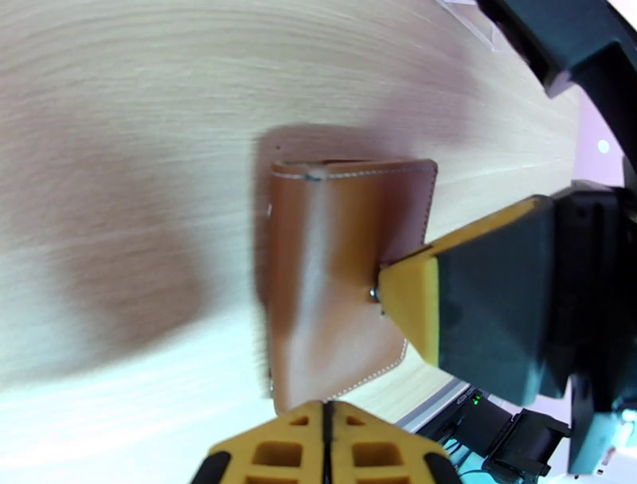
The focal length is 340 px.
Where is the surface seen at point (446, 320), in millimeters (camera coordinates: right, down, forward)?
(36, 21, 90)

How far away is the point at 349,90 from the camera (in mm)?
110

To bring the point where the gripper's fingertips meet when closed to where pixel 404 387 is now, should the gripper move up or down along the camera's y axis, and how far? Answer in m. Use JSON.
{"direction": "down", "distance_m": 0.050}

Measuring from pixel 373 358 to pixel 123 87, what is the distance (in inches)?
5.70

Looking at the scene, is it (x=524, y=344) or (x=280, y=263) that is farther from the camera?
(x=280, y=263)

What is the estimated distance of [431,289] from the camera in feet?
0.30

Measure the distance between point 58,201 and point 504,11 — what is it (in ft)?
0.44

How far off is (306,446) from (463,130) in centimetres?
16.4

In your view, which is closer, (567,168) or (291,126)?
(291,126)

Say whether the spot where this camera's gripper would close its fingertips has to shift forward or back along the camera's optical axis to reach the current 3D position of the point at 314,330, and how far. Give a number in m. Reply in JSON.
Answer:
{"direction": "forward", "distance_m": 0.028}

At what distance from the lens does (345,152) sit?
119 mm

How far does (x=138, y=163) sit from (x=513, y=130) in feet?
0.77

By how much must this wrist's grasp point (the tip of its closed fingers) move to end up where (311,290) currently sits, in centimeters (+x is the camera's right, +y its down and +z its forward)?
(-0.5, -3.4, 2.0)

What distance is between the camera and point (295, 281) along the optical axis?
0.11 m

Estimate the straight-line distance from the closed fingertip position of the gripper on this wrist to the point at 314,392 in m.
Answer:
0.04

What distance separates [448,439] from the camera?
34.3 centimetres

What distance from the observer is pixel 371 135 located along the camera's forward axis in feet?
0.41

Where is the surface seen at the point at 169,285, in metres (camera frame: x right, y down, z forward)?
(-0.047, 0.011, 0.095)

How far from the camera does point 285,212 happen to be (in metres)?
0.10

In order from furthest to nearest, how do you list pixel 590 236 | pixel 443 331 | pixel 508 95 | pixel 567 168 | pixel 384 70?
pixel 567 168
pixel 508 95
pixel 384 70
pixel 443 331
pixel 590 236

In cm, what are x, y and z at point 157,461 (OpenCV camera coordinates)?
(-7.3, 9.5, 11.1)

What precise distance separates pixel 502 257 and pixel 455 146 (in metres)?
0.10

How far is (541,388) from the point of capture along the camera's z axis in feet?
0.26

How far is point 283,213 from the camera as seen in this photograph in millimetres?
99

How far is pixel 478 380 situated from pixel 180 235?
9.9 cm

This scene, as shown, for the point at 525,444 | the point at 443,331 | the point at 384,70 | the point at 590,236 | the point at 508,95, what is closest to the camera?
the point at 590,236
